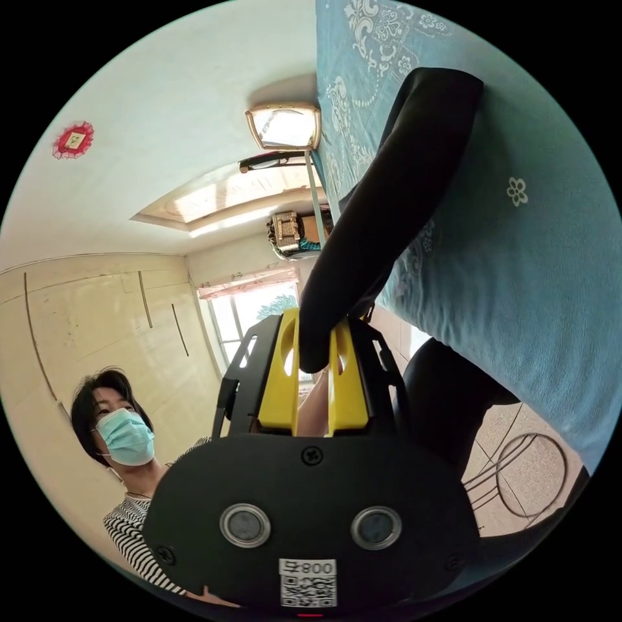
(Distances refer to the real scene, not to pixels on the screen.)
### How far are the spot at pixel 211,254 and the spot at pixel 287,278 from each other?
1.94 m

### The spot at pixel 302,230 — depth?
2.86 m

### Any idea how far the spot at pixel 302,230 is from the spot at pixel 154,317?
3.33 m

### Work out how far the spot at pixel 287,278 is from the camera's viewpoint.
3.83 m

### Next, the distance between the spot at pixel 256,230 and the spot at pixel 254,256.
0.58 m

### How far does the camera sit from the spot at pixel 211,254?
3.73 m

